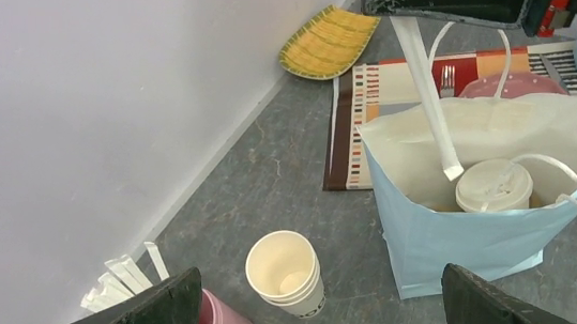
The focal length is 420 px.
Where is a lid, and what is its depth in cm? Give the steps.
Location: (480, 188)
Endpoints: (457, 185), (532, 185)
Size in the image = 532 - 457 = 75 px
Real size ≈ 8.7 cm
Distance from the camera = focal length · real size / size in the image = 420 · 8.7 / 75 = 48.7 cm
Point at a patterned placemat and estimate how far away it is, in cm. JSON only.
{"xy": [373, 90], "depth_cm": 81.5}
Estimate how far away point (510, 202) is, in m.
0.489
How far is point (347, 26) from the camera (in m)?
0.896
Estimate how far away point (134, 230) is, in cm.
74.9
